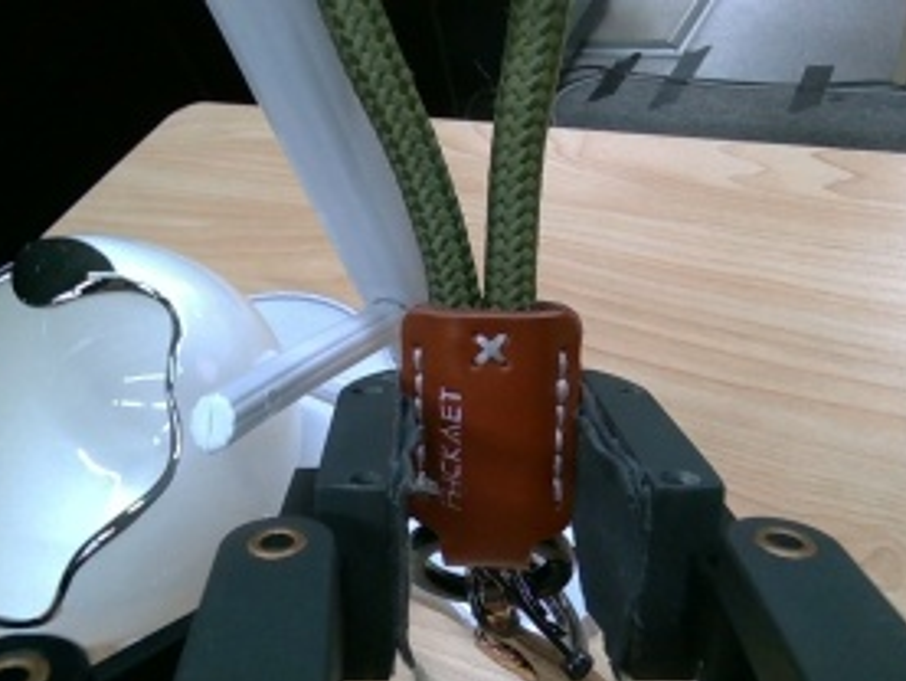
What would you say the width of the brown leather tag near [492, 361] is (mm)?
19 mm wide.

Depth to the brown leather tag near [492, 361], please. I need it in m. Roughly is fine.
It's about 0.09 m away.

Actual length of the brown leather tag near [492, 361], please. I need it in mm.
I make the brown leather tag near [492, 361] about 31 mm.

